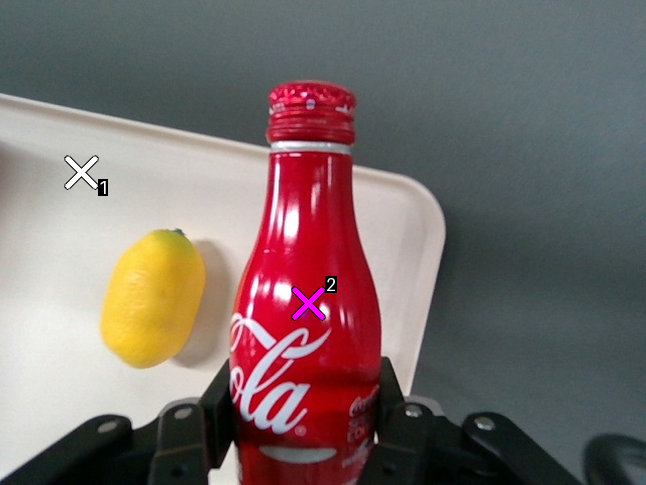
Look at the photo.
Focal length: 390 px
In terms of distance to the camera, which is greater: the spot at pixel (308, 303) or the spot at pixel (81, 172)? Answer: the spot at pixel (81, 172)
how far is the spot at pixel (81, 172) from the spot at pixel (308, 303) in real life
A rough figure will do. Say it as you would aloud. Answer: twenty-three centimetres
